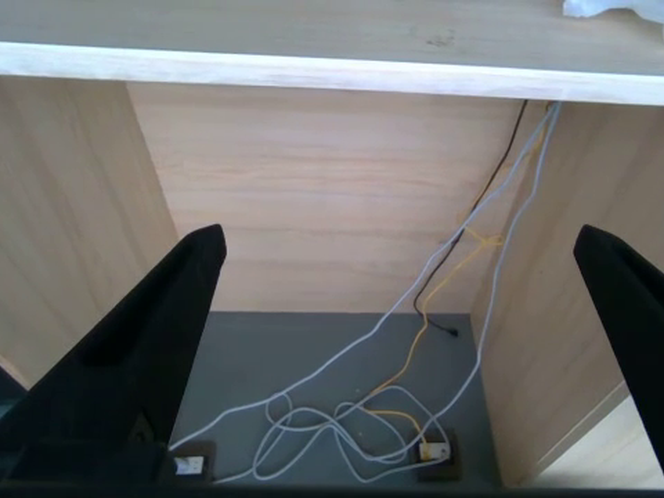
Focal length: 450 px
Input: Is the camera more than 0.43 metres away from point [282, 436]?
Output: yes
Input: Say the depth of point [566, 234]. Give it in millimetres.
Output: 736
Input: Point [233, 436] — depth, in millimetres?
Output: 1053
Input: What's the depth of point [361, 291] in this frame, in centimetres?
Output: 117.8
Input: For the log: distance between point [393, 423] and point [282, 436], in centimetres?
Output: 25.3
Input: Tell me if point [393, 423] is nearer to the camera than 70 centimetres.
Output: no
